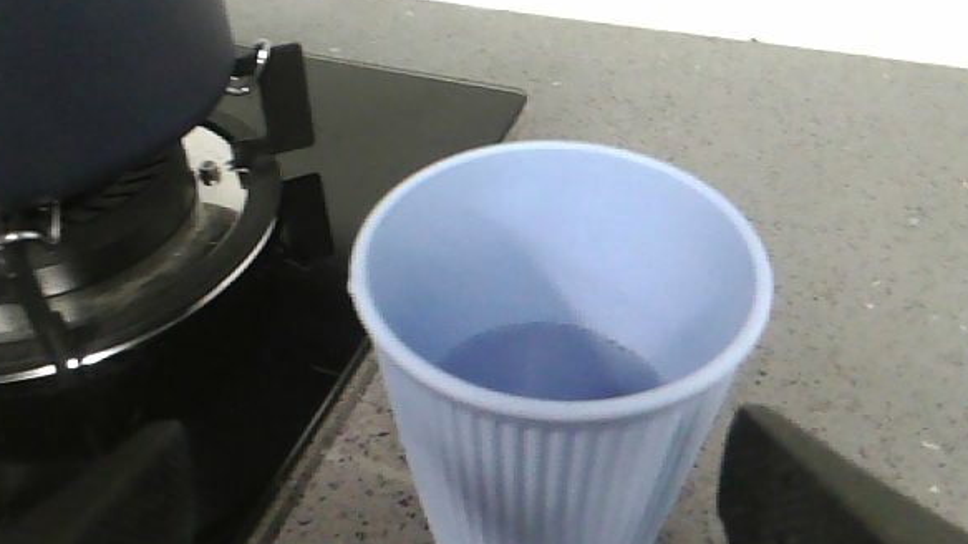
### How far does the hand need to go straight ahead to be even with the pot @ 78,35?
14.0 centimeters

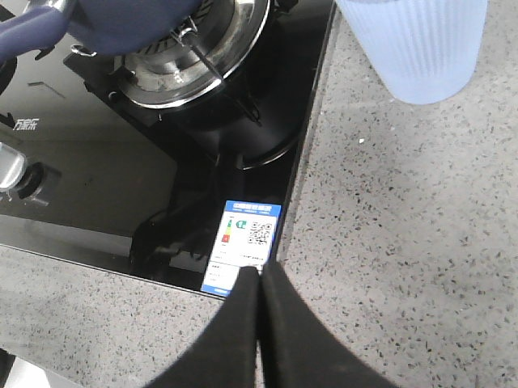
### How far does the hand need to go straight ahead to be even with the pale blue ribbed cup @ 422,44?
11.2 centimeters

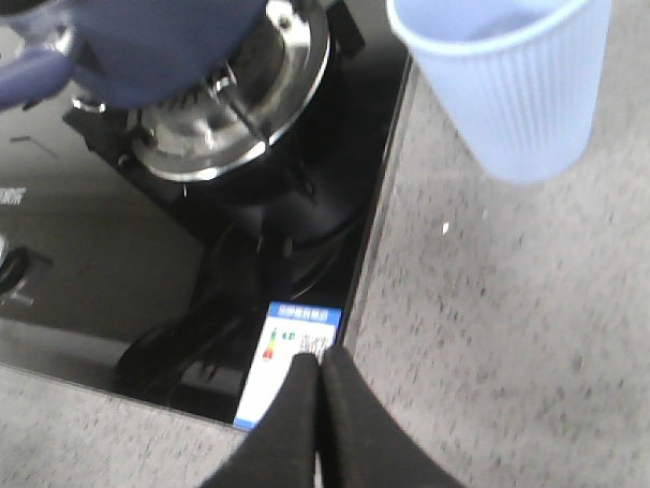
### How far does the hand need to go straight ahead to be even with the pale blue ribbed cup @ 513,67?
9.8 centimeters

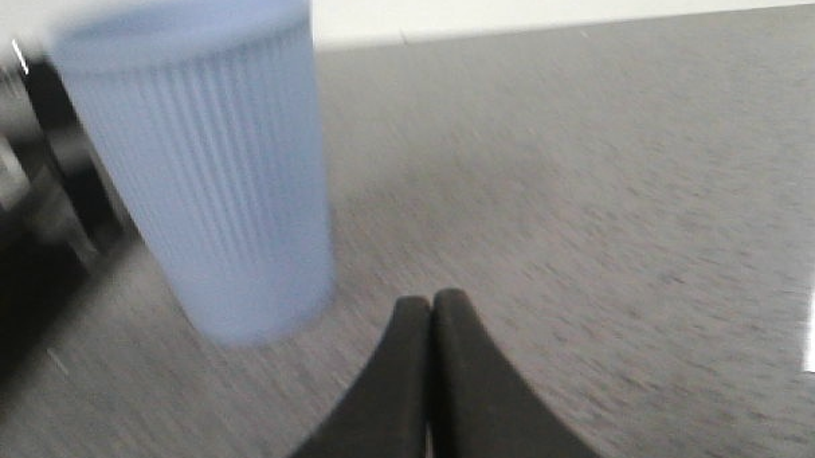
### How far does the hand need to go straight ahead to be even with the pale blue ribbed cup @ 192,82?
8.3 centimeters

